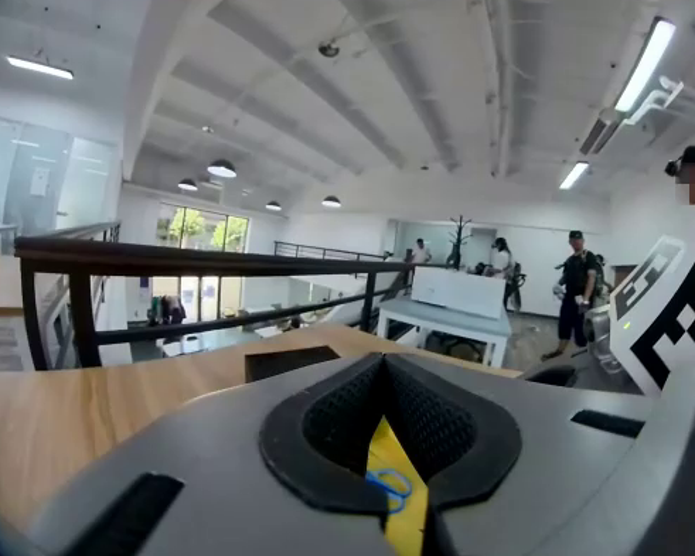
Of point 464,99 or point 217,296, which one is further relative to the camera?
point 217,296

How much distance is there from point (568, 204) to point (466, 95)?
369.9 centimetres

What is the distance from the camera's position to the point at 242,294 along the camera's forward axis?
21.849 ft

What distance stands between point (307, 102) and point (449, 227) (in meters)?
4.383

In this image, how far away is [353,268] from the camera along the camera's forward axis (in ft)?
3.964

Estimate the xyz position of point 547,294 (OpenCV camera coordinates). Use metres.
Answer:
(4.551, 0.549, 3.732)

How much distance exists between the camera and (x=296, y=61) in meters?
2.175

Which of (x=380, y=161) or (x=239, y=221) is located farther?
(x=239, y=221)

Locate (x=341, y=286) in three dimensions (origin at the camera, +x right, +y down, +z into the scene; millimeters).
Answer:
(-176, 263, 6585)

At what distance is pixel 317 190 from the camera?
21.773 feet

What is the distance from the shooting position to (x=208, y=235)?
6.008 metres

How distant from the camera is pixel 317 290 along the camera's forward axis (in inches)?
316.68

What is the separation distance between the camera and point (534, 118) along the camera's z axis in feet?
6.269

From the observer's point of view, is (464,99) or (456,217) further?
(456,217)

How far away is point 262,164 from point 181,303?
4.885 metres

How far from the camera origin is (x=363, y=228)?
606.6 centimetres

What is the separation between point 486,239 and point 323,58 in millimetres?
5189
